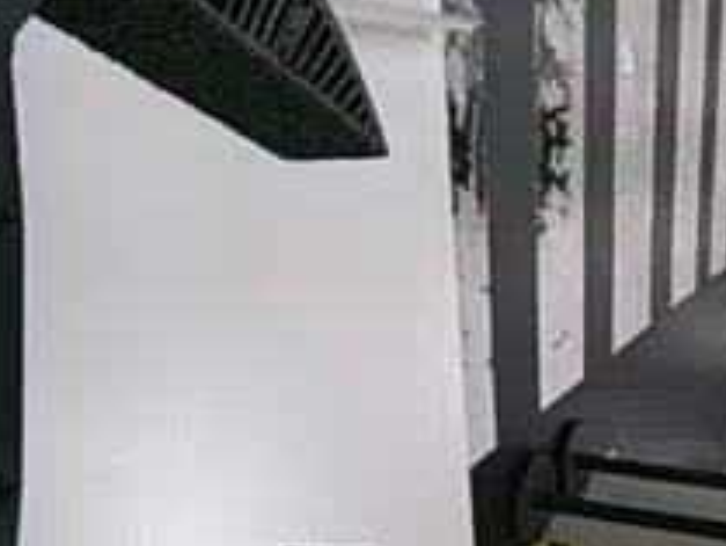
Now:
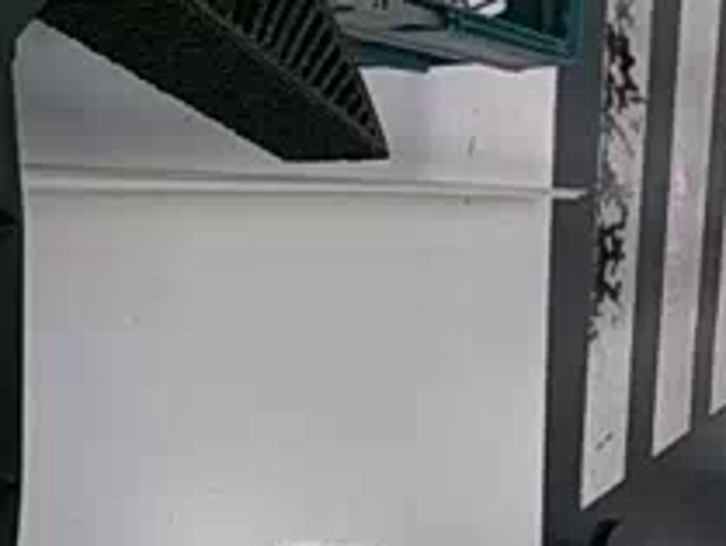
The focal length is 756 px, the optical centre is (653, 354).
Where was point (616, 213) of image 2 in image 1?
[558, 95]
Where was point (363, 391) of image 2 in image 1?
[175, 280]
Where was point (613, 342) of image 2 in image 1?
[563, 235]
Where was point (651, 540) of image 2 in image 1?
[615, 437]
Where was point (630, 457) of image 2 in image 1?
[589, 355]
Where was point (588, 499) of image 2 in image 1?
[547, 400]
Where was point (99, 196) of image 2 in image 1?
out of view
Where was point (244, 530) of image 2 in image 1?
hidden
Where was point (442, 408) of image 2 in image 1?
[308, 302]
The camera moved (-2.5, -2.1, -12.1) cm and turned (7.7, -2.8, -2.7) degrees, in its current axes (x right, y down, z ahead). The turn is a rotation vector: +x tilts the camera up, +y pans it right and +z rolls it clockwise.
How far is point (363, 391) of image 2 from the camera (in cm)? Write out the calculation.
In image 1: (175, 280)
Lens distortion: small
Without the rotation = (175, 280) rotated by (-7.7, 2.8, 2.7) degrees = (229, 362)
Parallax in x = 229 - 363 = -134 px
Pixels from centre = 229 - 653 = -424 px
Depth = (focal length * move right - pixels from centre * move ahead) / parallax = (756 * (-2.5) - (-424) * (-12.1)) / (-134) = (-1890 - 5130.4) / (-134) = -7020.4 / (-134) = 52.4 cm
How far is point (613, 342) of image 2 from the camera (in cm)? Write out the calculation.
In image 1: (563, 235)
Lens distortion: small
Without the rotation = (563, 235) rotated by (-7.7, 2.8, 2.7) degrees = (604, 335)
Parallax in x = 604 - 613 = -9 px, too small to triangulate
Depth ~ 285.3 cm
